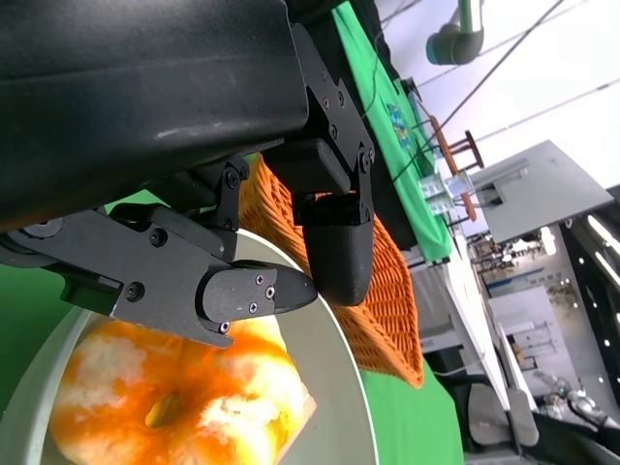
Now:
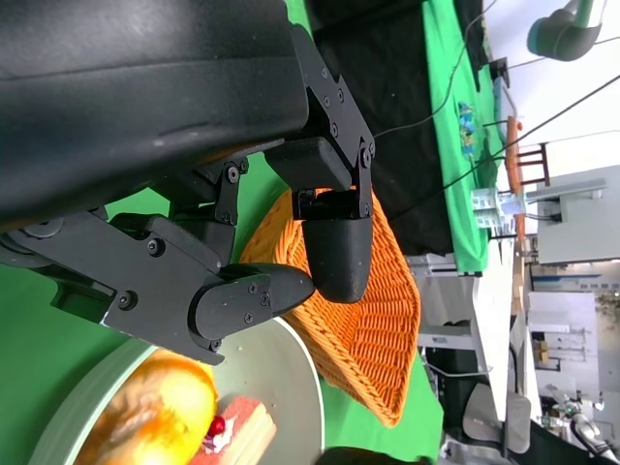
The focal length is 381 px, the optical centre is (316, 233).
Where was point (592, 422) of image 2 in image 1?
[586, 397]
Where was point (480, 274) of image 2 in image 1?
[447, 260]
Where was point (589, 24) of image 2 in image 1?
[473, 29]
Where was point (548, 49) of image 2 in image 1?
[446, 57]
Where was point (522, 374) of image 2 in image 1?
[510, 368]
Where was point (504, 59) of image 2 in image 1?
[410, 78]
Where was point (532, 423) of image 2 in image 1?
[533, 413]
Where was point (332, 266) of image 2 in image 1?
moved
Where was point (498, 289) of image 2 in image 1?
[465, 280]
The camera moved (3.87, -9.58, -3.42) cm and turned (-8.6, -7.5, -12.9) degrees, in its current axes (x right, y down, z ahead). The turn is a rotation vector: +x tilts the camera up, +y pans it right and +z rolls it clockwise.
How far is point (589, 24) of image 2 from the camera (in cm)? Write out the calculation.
Match in image 1: (473, 29)
Lens distortion: small
Without the rotation = (473, 29) rotated by (8.6, 7.5, 12.9) degrees = (612, -16)
Shift in y = -16 - 24 = -40 px
Pixels from centre = -16 - 233 = -249 px
Depth = (focal length * move down - pixels from centre * move ahead) / shift = (381 * (-9.58) - (-249) * (-3.42)) / (-40) = (-3649.98 - 851.58) / (-40) = -4501.56 / (-40) = 112.5 cm
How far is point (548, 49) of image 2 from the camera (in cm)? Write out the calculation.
Match in image 1: (446, 57)
Lens distortion: small
Without the rotation = (446, 57) rotated by (8.6, 7.5, 12.9) degrees = (568, 14)
Shift in y = 14 - 49 = -35 px
Pixels from centre = 14 - 233 = -219 px
Depth = (focal length * move down - pixels from centre * move ahead) / shift = (381 * (-9.58) - (-219) * (-3.42)) / (-35) = (-3649.98 - 748.98) / (-35) = -4398.96 / (-35) = 125.7 cm
